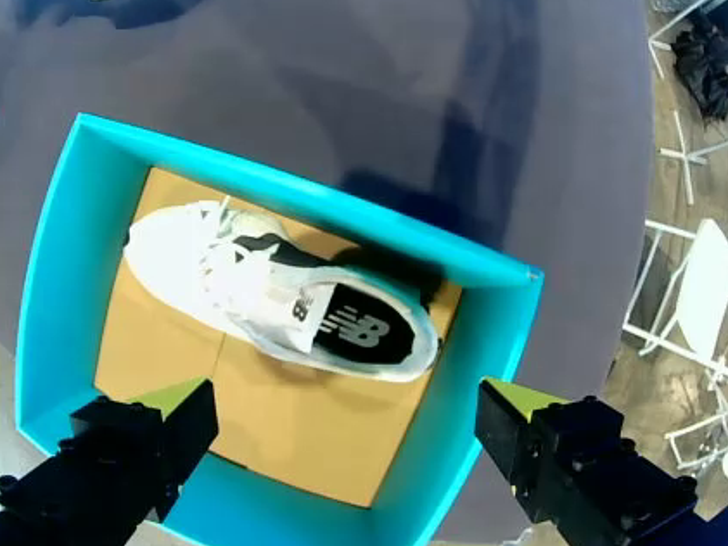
<question>Tell me whether pixel (509, 159) is closer to the camera than pixel (255, 325). Return a boolean.</question>
<answer>False</answer>
<question>What distance separates pixel (317, 299) from the camera, in m?</question>
<answer>0.251</answer>
<question>Compare pixel (344, 47) with pixel (317, 355): which one is closer to the camera?</question>
<answer>pixel (317, 355)</answer>
<question>Let me know the depth of pixel (286, 374). Use m.</question>
<answer>0.352</answer>
<question>Tell me the distance from the camera to pixel (123, 242). Use m.</question>
<answer>0.337</answer>
